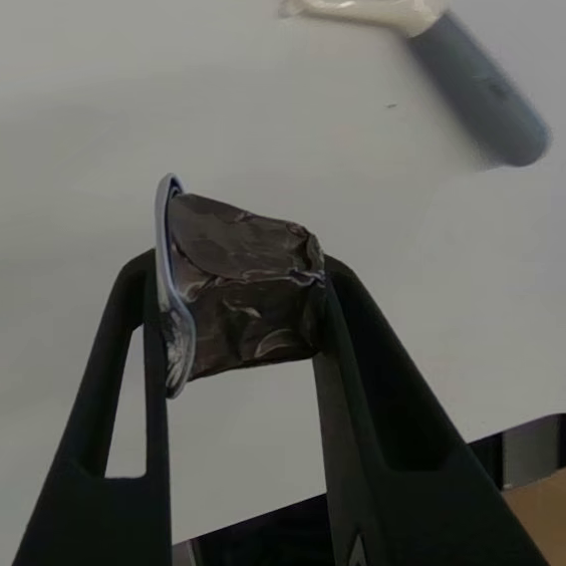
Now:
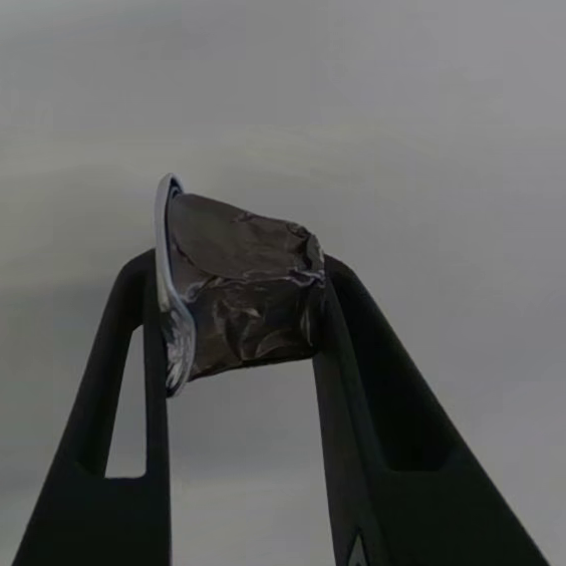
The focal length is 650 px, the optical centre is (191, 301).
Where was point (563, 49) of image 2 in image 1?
[192, 28]
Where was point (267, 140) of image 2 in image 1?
[39, 93]
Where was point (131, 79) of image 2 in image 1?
out of view
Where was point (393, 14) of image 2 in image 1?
[96, 16]
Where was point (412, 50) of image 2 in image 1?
[111, 34]
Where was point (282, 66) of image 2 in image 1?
[40, 49]
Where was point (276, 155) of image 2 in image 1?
[46, 101]
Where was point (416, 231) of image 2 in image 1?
[137, 138]
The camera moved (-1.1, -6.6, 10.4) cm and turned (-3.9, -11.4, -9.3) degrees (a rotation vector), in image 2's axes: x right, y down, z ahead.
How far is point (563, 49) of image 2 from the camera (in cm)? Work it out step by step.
Match in image 1: (192, 28)
Lens distortion: small
Corrected for the turn = (192, 28) rotated by (3.9, 11.4, 9.3) degrees = (376, -19)
Parallax in x = 376 - 563 = -187 px
Pixels from centre = 376 - 191 = 185 px
Depth = (focal length * move right - pixels from centre * move ahead) / parallax = (650 * (-1.1) - 185 * 10.4) / (-187) = (-715 - 1924) / (-187) = -2639 / (-187) = 14.1 cm
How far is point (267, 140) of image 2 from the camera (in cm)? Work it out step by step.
Match in image 1: (39, 93)
Lens distortion: small
Corrected for the turn = (39, 93) rotated by (3.9, 11.4, 9.3) degrees = (207, 36)
Parallax in y = 36 - 140 = -104 px
Pixels from centre = 36 - 301 = -265 px
Depth = (focal length * move down - pixels from centre * move ahead) / parallax = (650 * (-6.6) - (-265) * 10.4) / (-104) = (-4290 - (-2756)) / (-104) = -1534 / (-104) = 14.8 cm
